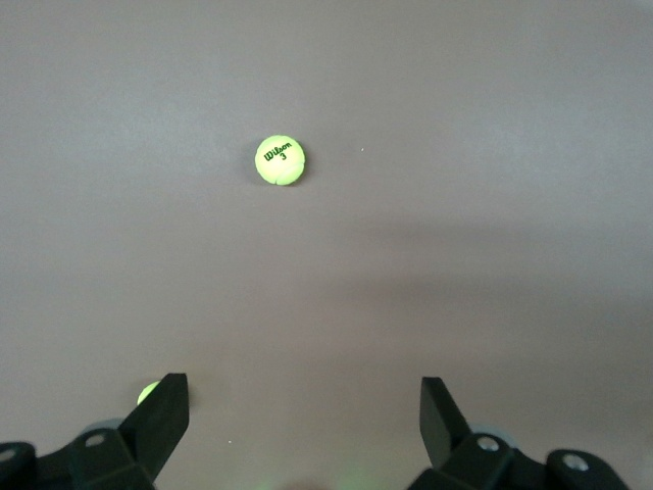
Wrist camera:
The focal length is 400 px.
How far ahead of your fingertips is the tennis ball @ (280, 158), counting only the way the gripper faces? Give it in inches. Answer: 15
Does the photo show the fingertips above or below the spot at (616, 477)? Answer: above
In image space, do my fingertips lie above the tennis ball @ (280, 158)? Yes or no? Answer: no
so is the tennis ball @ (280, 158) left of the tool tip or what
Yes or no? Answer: yes
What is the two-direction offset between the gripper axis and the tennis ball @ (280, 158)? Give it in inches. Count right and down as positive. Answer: [-2, -6]
